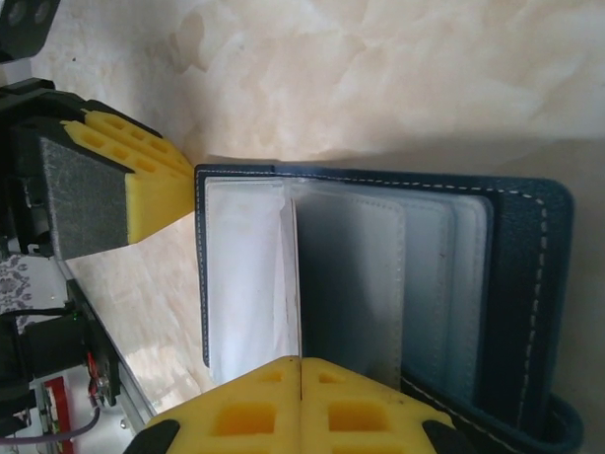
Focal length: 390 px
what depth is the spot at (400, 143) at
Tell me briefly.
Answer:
Seen from the camera, the spot at (400, 143) lies at a depth of 10.6 centimeters.
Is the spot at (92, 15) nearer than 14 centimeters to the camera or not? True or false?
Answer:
false
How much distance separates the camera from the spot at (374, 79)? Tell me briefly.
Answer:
The depth of the spot at (374, 79) is 10.9 centimeters.
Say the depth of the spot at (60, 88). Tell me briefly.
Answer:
The camera sees the spot at (60, 88) at a depth of 42.7 centimeters.
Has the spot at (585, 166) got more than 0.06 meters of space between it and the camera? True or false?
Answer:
true
